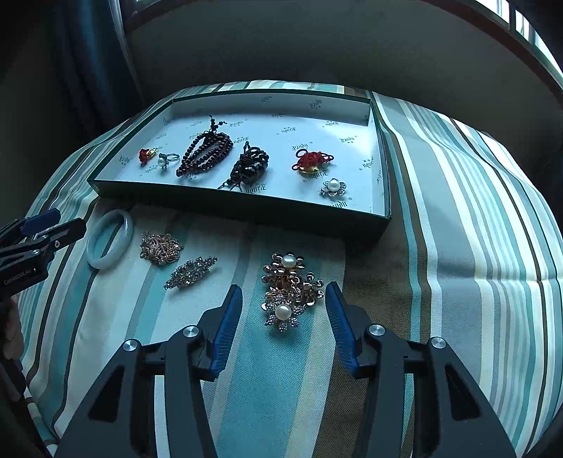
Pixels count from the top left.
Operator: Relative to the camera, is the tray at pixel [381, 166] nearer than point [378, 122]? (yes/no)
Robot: yes
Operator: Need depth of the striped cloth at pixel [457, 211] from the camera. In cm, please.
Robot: 16.9
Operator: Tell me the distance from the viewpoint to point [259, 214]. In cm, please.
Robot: 15.6
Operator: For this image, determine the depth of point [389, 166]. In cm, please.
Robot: 20.5
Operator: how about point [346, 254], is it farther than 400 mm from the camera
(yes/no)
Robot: no
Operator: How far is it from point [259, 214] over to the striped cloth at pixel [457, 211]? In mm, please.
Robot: 198
